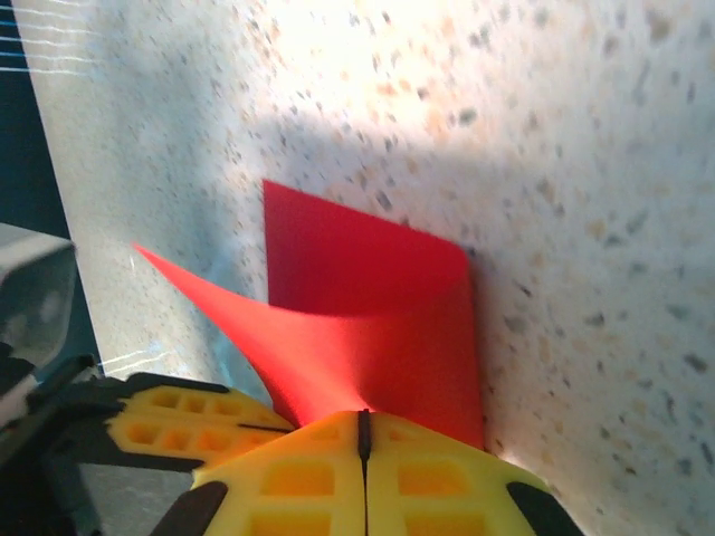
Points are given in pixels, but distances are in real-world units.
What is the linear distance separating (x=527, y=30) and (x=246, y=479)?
3.16 inches

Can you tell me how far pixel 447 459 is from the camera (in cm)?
6.9

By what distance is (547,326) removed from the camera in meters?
0.076

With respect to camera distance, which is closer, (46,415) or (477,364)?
(477,364)

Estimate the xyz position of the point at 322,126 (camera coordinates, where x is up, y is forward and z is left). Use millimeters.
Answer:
(38, 113, 10)

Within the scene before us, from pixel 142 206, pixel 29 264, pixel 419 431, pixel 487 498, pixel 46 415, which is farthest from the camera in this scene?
pixel 142 206

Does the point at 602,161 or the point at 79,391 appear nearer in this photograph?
the point at 602,161

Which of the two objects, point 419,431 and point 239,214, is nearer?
point 419,431

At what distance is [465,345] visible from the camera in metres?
0.088

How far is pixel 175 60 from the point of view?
176 mm

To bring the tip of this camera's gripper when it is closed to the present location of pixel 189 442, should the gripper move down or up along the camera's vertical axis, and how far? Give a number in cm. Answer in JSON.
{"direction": "down", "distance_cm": 2.2}

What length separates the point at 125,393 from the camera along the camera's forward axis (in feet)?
0.527

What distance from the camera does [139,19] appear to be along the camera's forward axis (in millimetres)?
198

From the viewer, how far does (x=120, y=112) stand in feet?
0.847

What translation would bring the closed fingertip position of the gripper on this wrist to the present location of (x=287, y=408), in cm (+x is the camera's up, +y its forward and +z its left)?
(-1.3, 6.1, 2.7)

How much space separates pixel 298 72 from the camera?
0.377 feet

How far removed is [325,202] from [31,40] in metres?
0.528

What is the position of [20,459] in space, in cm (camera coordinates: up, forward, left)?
(-5.5, 12.8, 10.0)

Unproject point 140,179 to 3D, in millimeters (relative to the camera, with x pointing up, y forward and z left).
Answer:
(55, 257, 129)

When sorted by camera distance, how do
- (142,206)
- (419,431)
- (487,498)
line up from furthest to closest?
(142,206) > (419,431) > (487,498)

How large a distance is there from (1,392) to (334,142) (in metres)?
0.124

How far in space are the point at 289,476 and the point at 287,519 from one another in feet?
0.044

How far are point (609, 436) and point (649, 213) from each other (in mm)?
37

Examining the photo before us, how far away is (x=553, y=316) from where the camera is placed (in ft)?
0.247

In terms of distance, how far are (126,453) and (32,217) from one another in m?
0.594

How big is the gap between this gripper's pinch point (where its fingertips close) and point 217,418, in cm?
8.5

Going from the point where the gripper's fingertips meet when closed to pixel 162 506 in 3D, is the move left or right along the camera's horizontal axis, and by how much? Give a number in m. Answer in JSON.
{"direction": "left", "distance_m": 0.061}
